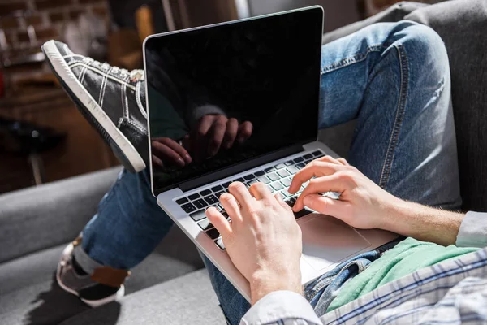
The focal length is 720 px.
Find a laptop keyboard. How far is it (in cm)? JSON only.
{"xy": [265, 176], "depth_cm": 116.0}
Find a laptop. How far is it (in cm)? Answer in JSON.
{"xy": [241, 128], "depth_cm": 114.7}
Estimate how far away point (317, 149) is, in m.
1.229
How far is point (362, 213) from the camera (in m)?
1.036
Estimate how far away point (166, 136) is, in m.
1.068
